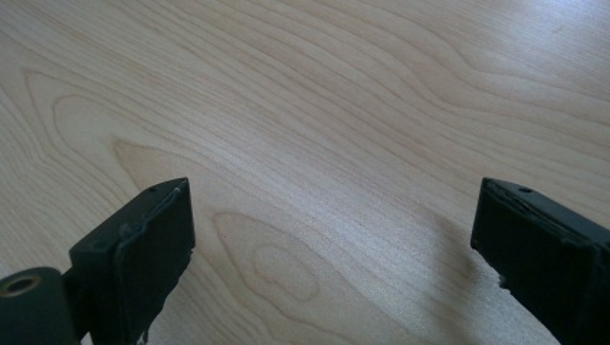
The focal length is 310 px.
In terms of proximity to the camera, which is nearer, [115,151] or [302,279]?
[302,279]

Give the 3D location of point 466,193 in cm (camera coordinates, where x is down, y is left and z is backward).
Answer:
(0.8, -6.0, -11.4)

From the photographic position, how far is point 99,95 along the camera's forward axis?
0.143 m

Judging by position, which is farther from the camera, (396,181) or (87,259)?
(396,181)

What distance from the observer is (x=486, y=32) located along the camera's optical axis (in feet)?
0.495

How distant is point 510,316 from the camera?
9.6 cm

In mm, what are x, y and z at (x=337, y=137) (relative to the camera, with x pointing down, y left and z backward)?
(-14, -13, -127)

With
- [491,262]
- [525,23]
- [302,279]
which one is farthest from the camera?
[525,23]

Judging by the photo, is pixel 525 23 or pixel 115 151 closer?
pixel 115 151

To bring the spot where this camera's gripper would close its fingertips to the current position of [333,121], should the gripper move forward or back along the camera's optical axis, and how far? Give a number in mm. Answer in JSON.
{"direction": "forward", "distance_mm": 19}

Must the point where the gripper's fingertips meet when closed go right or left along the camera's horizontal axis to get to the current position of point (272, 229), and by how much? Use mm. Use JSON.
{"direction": "left", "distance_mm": 20}

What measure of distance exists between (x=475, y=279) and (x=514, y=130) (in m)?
0.064

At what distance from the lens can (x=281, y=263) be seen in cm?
10.6

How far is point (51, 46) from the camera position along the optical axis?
0.525ft

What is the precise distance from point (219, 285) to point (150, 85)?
98 millimetres

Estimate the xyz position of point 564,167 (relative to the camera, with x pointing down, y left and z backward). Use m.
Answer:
(-0.002, -0.098, -0.117)

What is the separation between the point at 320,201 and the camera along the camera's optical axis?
4.54 inches

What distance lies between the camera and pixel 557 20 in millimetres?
152

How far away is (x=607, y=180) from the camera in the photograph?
11.4cm

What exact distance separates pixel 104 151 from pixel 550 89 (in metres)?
0.191

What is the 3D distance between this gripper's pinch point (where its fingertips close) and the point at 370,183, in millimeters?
17

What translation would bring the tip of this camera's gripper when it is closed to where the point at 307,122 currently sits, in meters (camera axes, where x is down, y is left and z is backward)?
(-0.027, 0.008, -0.019)

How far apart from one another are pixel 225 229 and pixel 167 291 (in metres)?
0.038

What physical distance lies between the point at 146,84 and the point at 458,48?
5.81 inches

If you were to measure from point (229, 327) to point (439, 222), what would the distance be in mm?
79

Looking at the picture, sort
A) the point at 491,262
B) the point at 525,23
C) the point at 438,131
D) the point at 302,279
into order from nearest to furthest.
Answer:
the point at 491,262, the point at 302,279, the point at 438,131, the point at 525,23

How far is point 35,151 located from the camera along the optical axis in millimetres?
131
